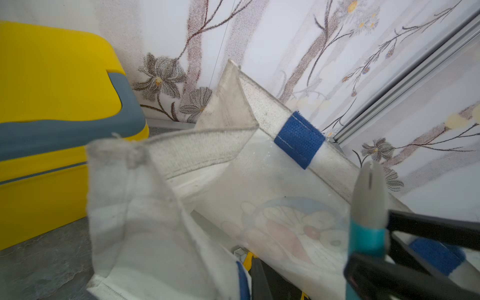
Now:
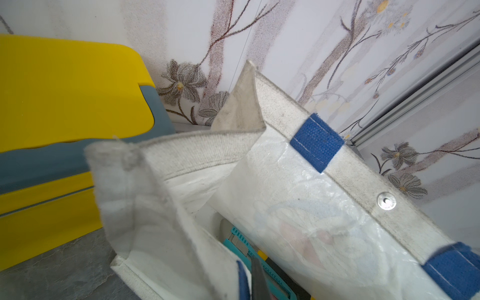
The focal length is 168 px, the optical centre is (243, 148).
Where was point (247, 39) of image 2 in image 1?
[225, 34]
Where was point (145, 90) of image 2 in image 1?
[113, 77]
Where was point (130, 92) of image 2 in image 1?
[98, 79]
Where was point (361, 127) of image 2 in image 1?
[342, 124]
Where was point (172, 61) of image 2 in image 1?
[149, 55]
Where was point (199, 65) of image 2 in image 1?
[177, 59]
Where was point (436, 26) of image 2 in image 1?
[402, 27]
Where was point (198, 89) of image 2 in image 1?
[177, 84]
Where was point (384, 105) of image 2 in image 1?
[362, 103]
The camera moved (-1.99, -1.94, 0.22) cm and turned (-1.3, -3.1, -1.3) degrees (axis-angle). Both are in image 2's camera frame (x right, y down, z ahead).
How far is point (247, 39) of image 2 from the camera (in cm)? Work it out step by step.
Match in image 1: (225, 34)
Lens distortion: small, but non-square pixels can throw off triangulation
Depth by eye ≈ 30.3 cm
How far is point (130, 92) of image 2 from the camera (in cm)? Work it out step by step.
Match in image 1: (98, 79)
Lens distortion: small
Corrected for the turn = (98, 79) rotated by (1.3, 3.1, 1.3) degrees = (113, 75)
Disparity in x = 113 − 130 = -17 px
Pixels from centre = 113 − 243 = -130 px
Depth = (focal length × move right − pixels from centre × move ahead) ÷ disparity = (168 × (-1.99) − (-130) × 0.22) ÷ (-17) = (-334.32 − (-28.6)) ÷ (-17) = -305.72 ÷ (-17) = 18.0 cm
